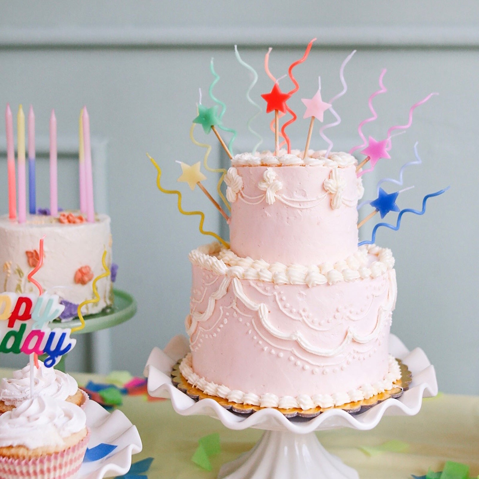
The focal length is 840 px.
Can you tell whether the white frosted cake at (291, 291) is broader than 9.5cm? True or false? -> true
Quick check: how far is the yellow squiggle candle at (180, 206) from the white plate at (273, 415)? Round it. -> 26cm
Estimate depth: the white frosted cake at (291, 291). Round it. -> 80cm
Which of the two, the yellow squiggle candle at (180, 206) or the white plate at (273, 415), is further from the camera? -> the yellow squiggle candle
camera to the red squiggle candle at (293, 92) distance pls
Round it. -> 81cm
